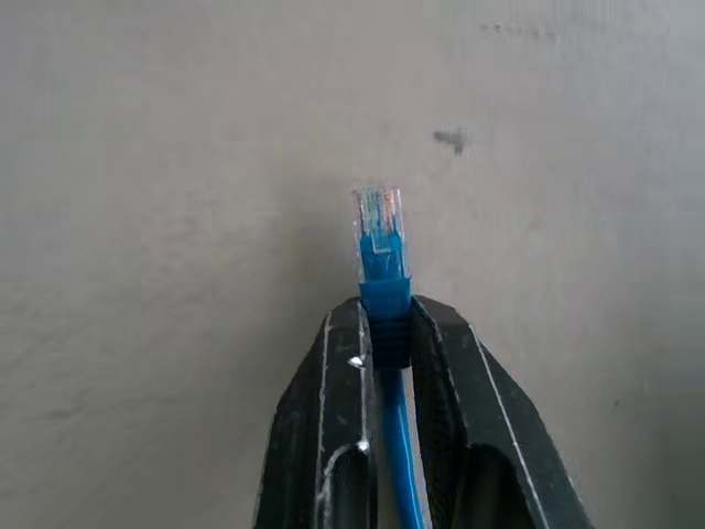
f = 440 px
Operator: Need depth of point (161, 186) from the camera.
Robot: 112 millimetres
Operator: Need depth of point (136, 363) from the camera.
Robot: 101 millimetres
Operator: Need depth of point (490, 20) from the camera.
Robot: 128 millimetres
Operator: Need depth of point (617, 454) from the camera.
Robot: 99 millimetres
